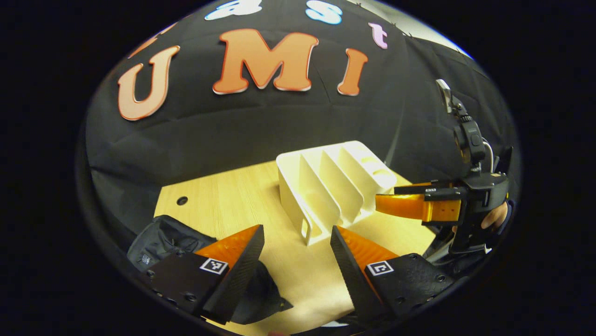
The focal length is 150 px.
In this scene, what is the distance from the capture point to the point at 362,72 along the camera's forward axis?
0.511 meters

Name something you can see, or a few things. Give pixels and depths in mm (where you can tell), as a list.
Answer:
- wooden tabletop [223, 200]: 498 mm
- dark schoolbag [167, 240]

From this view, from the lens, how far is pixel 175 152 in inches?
18.49

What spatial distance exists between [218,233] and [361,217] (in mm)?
474

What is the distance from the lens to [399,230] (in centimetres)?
39.0

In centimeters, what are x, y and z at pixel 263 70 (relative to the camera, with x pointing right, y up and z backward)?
(-11.2, 39.5, -39.5)

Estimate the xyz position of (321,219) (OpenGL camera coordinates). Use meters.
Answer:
(0.078, -0.165, -0.430)

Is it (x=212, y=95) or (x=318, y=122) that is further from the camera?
(x=318, y=122)

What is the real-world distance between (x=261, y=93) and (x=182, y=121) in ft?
1.062

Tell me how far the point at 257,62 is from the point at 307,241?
2.137ft

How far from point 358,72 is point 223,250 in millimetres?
805

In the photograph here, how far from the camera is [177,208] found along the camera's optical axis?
17.12 inches

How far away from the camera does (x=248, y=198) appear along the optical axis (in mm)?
522

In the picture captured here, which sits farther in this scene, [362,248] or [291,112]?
[291,112]

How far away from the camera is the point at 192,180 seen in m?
0.582

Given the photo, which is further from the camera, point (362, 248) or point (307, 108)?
point (307, 108)

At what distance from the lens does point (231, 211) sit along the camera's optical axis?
0.462 m

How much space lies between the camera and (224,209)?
0.464 meters
